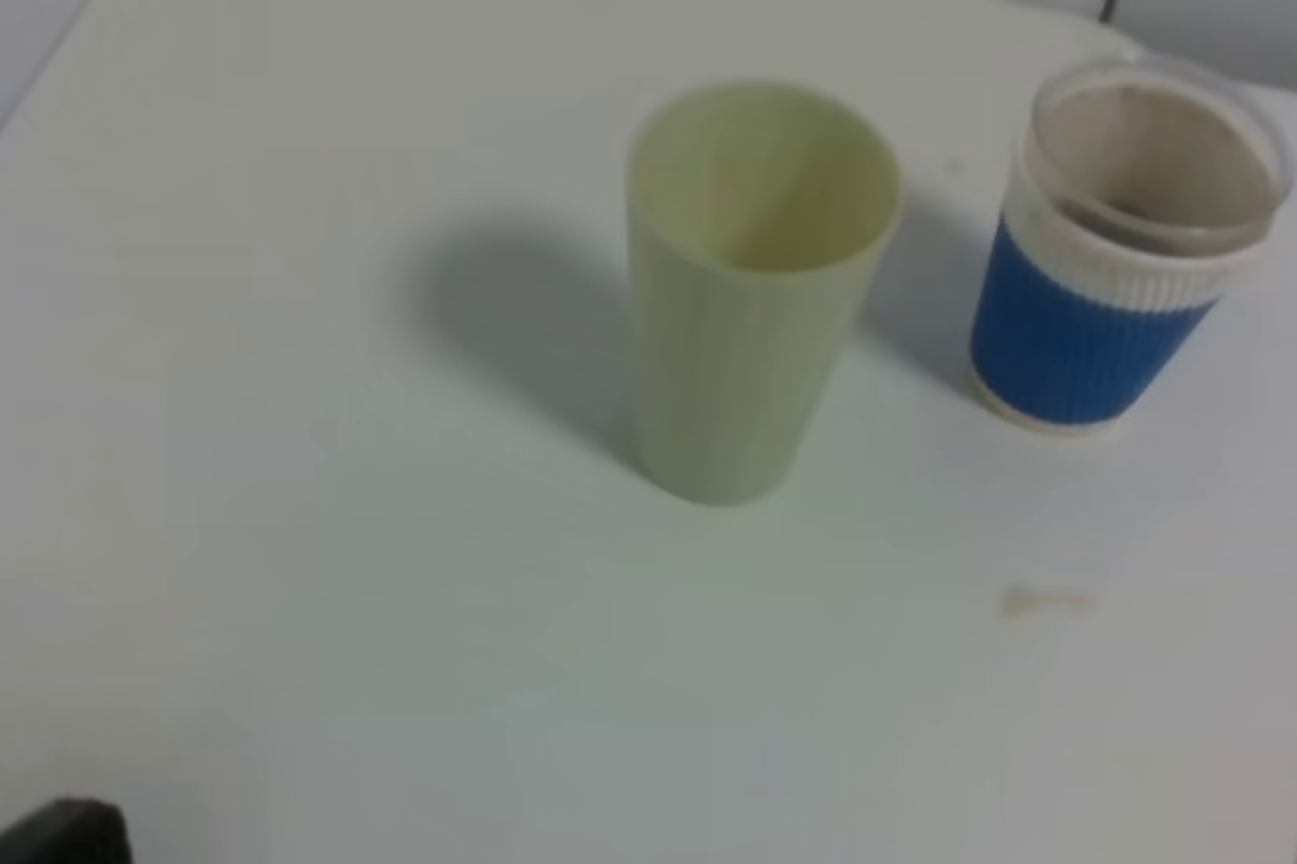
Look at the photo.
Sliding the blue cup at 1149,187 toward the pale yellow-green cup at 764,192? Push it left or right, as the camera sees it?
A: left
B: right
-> A
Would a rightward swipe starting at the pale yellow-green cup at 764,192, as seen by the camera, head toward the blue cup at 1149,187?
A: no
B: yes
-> B
